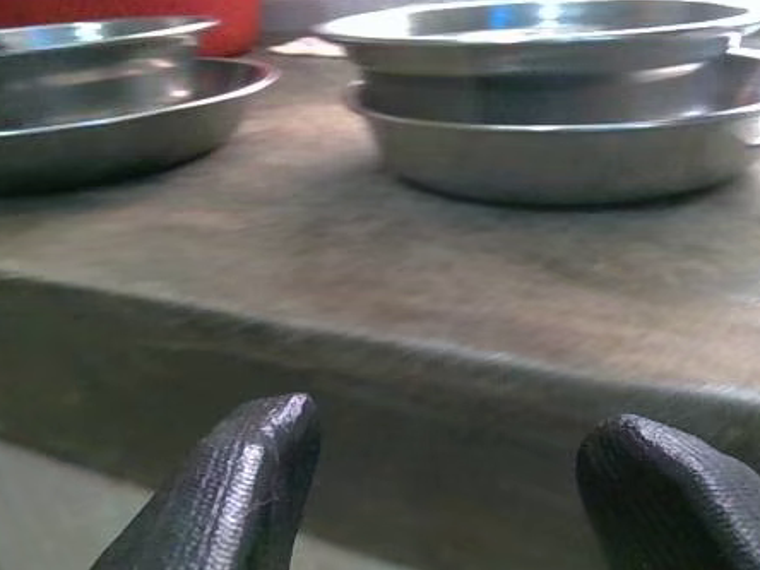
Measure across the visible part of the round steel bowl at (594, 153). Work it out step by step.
Physical size: about 3.6 cm
Endpoints: (588, 79), (599, 202)
Apparent size = sqrt((599 - 588)^2 + (202 - 79)^2) = 123 px
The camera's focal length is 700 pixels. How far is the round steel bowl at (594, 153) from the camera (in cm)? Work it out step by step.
Depth = focal length * physical size / apparent size = 700 * 3.6 / 123 = 20.5 cm
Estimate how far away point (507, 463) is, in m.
0.16
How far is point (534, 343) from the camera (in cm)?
15.1
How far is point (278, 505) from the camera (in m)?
0.08
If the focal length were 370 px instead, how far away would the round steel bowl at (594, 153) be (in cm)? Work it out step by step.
Depth = focal length * physical size / apparent size = 370 * 3.6 / 123 = 10.8 cm
